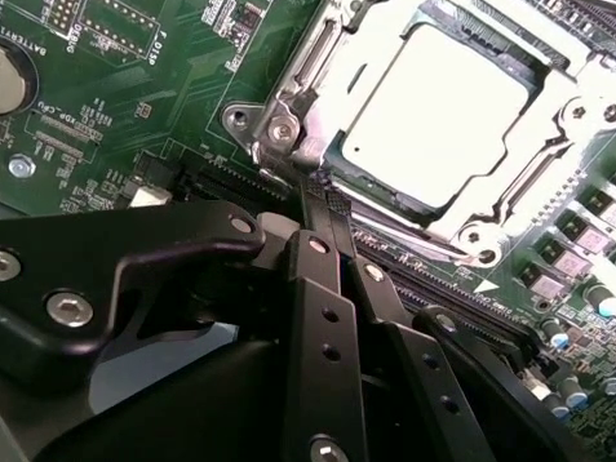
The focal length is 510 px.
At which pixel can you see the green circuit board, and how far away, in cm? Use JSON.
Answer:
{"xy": [143, 100], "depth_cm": 14.7}

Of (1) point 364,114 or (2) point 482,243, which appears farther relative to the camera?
(2) point 482,243

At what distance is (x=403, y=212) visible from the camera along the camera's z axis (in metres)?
0.166

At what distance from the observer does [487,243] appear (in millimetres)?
168

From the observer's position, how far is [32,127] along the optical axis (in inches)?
5.85

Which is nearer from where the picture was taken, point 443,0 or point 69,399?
point 69,399

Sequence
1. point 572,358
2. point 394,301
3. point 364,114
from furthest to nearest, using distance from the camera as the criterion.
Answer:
point 572,358
point 364,114
point 394,301

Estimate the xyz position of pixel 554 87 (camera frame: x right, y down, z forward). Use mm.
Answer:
(67, -39, 143)

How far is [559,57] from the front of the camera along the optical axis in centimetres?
14.5

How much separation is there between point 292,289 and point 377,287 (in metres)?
0.031

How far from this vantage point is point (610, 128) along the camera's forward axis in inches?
6.11

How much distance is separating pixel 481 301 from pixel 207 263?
0.383ft

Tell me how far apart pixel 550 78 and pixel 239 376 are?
11.6 centimetres

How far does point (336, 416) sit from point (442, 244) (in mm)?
109

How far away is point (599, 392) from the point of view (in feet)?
0.685

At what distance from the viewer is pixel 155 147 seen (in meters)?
0.153

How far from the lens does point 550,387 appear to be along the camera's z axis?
20.4cm

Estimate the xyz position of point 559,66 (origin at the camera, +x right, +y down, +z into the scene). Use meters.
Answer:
(0.070, -0.046, 0.147)
